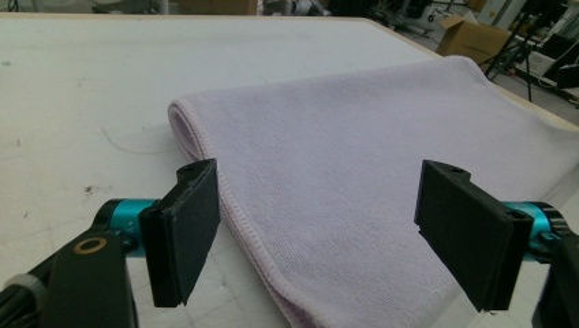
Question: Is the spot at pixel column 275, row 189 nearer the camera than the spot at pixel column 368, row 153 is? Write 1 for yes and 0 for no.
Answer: 1

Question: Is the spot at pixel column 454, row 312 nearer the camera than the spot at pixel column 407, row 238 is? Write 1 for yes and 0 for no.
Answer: 1

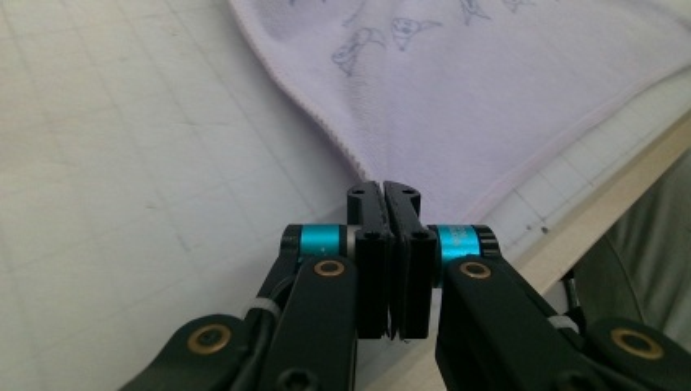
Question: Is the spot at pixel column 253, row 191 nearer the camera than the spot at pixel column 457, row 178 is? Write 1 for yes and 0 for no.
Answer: 1

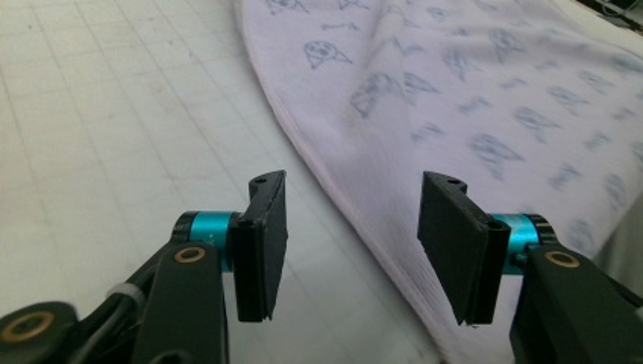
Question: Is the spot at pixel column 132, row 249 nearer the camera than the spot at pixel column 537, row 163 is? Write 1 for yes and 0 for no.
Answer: 1

